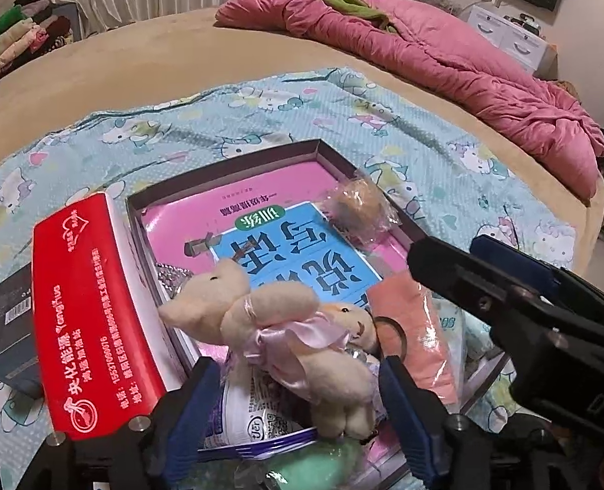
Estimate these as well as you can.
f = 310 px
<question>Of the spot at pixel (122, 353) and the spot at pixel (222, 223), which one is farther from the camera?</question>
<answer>The farther one is the spot at pixel (222, 223).</answer>
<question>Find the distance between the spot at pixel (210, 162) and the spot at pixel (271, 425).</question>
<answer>About 31.8 cm, straight-line.</answer>
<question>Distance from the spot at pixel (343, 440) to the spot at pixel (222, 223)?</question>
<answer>I'd say 21.2 cm.</answer>
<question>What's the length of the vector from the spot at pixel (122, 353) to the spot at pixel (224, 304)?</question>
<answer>That's roughly 5.8 cm.</answer>
